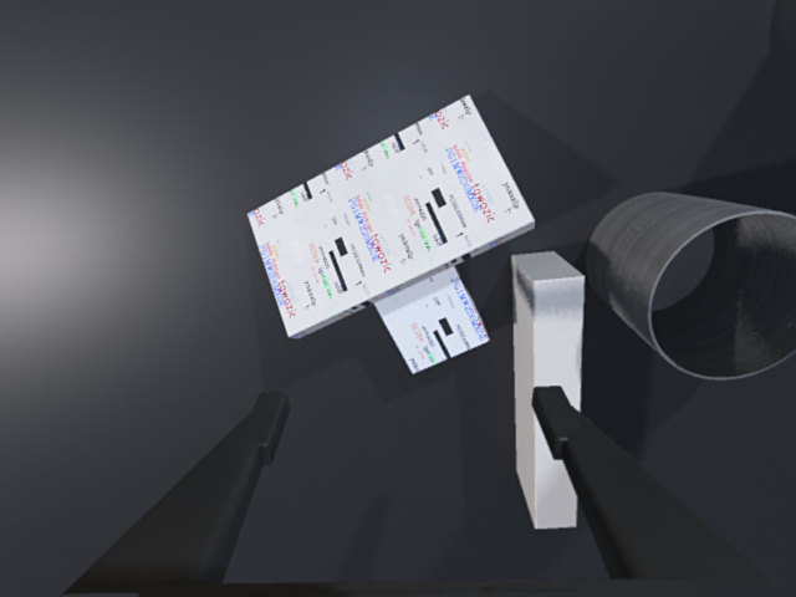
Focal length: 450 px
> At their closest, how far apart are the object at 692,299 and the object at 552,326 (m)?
roughly 0.016 metres
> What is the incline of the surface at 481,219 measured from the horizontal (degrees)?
roughly 32 deg
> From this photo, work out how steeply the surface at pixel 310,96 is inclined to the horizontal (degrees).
roughly 0 deg
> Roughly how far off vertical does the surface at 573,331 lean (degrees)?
roughly 90 deg
